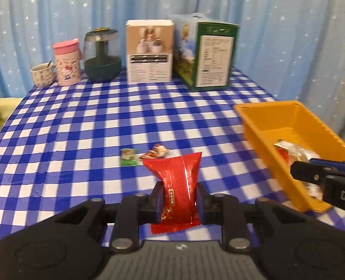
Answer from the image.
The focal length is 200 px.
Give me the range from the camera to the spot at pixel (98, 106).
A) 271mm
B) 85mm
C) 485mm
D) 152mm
C)
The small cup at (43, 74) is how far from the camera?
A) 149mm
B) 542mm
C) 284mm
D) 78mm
B)
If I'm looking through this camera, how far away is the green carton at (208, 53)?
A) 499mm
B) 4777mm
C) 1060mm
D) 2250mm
A)
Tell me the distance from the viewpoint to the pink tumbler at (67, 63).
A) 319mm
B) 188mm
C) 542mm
C)
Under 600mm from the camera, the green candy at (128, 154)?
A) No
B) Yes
B)
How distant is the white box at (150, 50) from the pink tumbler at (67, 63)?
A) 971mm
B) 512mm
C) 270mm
C)
